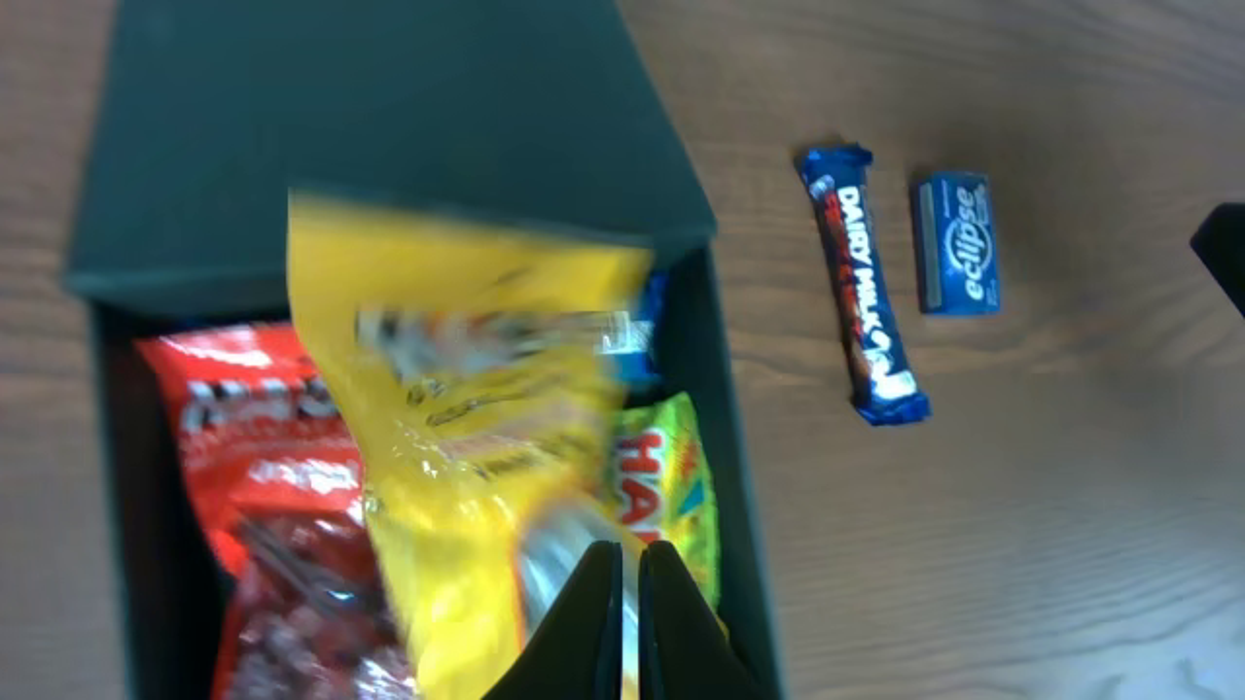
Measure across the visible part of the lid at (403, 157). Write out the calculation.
True size ≈ 19.9 cm
Edge pixels: (92, 157), (685, 157)
Size in the image = 685 − 92 = 593 px
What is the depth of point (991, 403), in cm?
36.3
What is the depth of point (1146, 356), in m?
0.404
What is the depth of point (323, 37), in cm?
24.9
